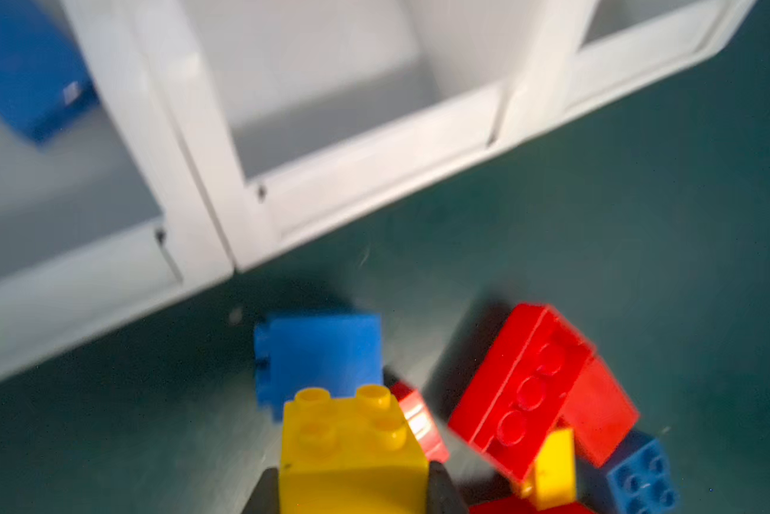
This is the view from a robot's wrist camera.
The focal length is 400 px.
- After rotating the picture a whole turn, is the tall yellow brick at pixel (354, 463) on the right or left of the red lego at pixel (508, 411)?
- Left
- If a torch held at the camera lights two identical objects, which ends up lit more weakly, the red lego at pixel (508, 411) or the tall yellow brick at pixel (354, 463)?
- The red lego
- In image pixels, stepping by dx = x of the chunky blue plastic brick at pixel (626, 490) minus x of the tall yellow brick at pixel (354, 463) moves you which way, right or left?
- Right
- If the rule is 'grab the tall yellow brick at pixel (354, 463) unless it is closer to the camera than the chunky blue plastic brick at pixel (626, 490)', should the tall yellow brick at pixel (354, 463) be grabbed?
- No
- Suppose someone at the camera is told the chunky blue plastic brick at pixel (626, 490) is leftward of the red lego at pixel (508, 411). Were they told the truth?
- No
